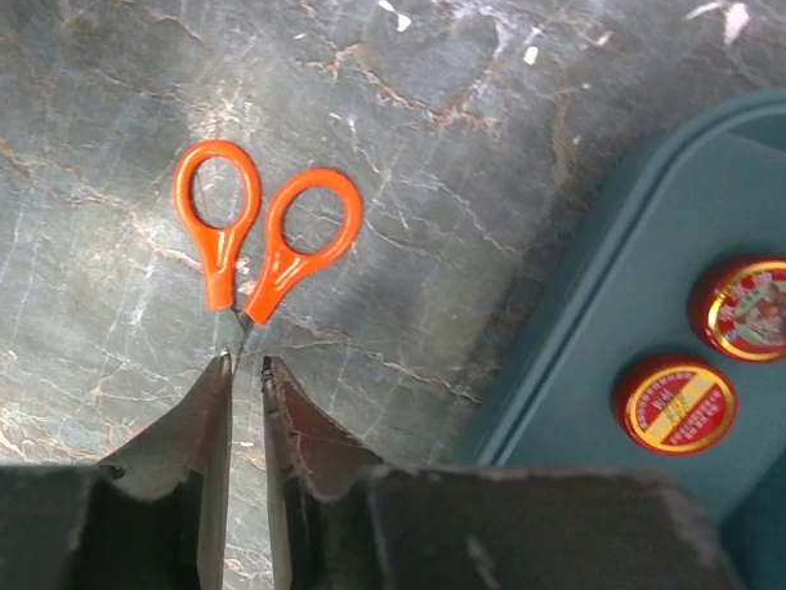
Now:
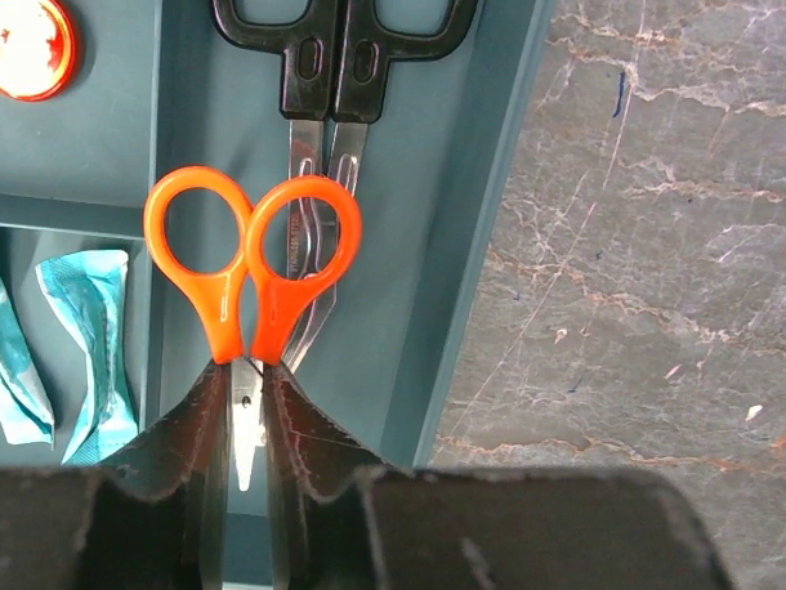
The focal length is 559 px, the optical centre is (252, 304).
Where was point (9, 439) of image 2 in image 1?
out of view
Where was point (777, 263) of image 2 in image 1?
out of view
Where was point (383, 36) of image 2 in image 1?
out of view
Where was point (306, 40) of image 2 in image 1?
out of view
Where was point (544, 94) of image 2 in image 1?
out of view
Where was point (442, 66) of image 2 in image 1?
out of view
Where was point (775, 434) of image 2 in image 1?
out of view
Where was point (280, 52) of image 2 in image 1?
out of view
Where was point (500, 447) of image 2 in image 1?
out of view
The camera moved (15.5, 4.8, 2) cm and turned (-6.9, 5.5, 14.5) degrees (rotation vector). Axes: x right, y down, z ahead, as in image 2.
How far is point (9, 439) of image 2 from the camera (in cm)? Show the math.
In image 1: out of view, so can't triangulate
Depth by eye ≈ 17.8 cm
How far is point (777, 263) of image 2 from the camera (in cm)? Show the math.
In image 1: out of view, so can't triangulate
Depth by eye ≈ 15.7 cm
